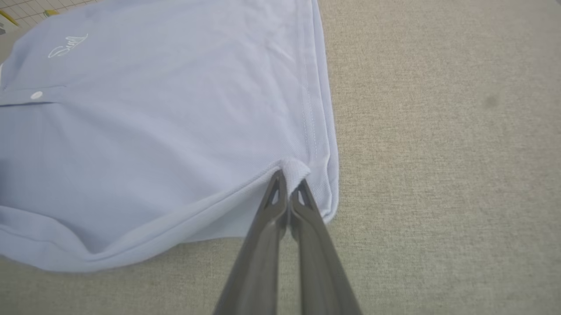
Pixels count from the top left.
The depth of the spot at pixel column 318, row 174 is 0.16 meters.
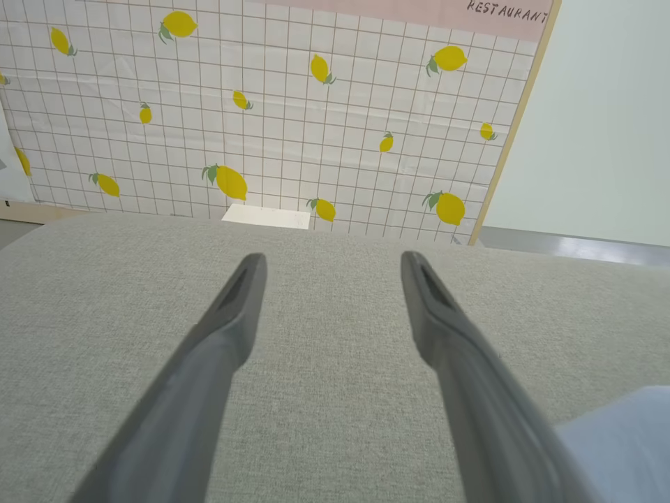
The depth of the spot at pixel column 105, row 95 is 0.77 meters.
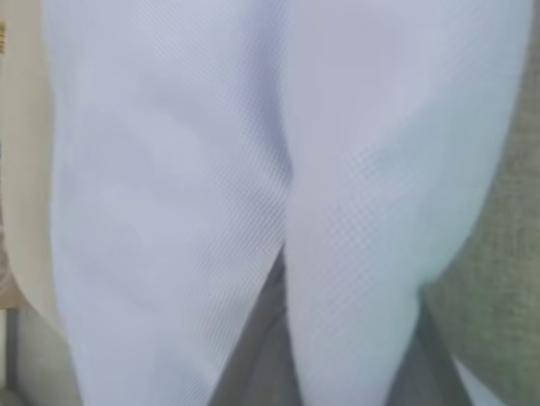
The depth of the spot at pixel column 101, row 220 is 0.15 meters.
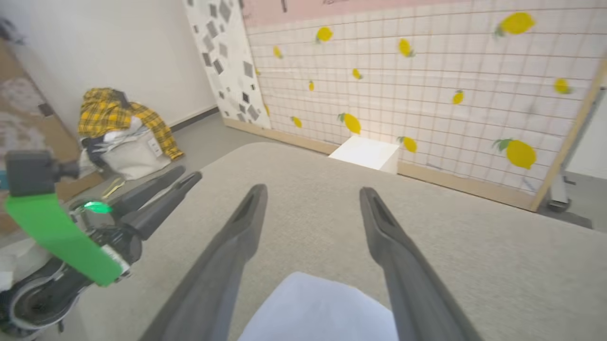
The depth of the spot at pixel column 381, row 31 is 0.78 meters.
